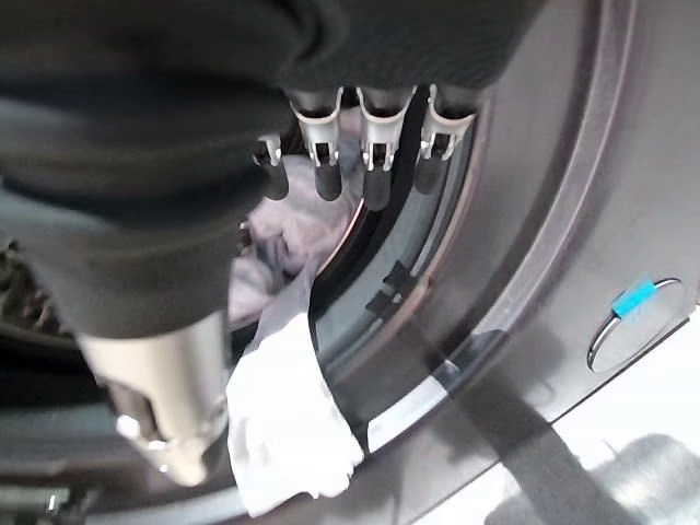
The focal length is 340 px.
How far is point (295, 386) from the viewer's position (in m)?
0.25

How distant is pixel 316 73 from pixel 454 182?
6.60 inches

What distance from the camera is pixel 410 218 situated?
23.7 cm

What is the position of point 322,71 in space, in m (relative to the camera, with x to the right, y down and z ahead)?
(-0.002, -0.036, 0.061)

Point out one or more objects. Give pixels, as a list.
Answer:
- white cloth [286, 426]

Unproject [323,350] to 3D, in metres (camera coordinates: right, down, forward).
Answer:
(-0.007, 0.055, 0.264)

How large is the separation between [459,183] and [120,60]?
0.20 metres

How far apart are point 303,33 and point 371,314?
0.723ft

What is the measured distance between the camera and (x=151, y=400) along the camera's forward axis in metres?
0.07

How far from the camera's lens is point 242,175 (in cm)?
6.1

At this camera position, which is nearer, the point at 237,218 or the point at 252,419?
the point at 237,218

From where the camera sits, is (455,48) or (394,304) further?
(394,304)

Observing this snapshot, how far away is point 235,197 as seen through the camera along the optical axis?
0.06 metres

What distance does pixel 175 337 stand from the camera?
0.07 metres

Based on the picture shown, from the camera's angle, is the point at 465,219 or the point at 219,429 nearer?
the point at 219,429

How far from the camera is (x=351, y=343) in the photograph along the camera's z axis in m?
0.26

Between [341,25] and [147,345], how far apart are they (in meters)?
0.07

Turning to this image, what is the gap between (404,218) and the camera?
0.24 metres
